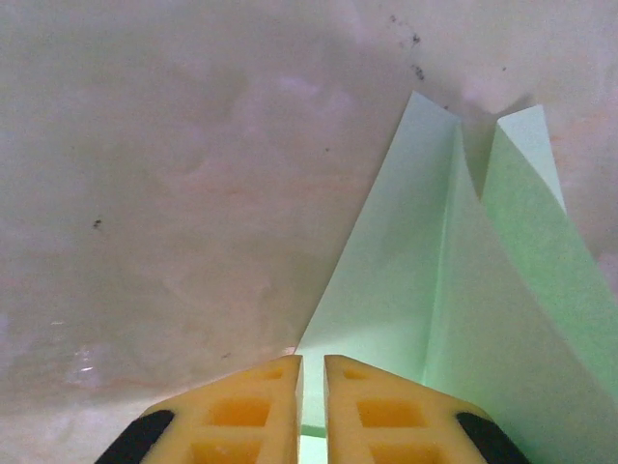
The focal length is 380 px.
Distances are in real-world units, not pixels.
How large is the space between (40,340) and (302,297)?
0.193 feet

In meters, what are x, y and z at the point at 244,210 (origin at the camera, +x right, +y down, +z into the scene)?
(-0.014, -0.005, 0.086)

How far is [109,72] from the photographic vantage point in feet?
0.23

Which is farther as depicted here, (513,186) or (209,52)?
(513,186)

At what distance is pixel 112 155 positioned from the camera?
0.07 m

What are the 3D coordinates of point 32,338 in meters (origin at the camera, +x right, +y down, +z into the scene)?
(-0.059, 0.023, 0.079)

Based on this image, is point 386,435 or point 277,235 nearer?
point 386,435

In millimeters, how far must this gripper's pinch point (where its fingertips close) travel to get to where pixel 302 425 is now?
33

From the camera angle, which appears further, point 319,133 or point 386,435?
point 319,133

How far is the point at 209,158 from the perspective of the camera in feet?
0.26

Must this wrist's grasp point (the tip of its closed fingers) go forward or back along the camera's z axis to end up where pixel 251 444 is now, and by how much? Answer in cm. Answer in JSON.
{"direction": "back", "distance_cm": 3.8}

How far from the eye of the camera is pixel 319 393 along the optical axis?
0.359 ft

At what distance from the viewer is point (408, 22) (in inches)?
3.33

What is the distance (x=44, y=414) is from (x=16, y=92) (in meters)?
0.07

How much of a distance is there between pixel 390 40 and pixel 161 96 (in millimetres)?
51

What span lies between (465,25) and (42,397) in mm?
129

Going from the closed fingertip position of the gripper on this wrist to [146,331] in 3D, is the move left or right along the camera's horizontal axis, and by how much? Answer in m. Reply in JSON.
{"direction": "left", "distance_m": 0.039}

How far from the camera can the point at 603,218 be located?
12.6cm

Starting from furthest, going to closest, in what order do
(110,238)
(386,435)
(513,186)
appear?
(513,186) → (110,238) → (386,435)

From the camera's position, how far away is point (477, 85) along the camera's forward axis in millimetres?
95

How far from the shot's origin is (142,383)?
0.297 ft

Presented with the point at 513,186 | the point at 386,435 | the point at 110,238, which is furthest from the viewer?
the point at 513,186

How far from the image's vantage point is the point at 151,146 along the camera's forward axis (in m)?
0.08

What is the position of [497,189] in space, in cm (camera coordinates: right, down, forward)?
(5.2, -1.2, 10.4)

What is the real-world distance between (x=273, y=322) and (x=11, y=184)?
6.3 cm

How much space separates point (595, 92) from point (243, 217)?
0.11m

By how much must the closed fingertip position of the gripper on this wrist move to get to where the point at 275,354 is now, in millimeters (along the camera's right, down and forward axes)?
(-10, 3, 5)
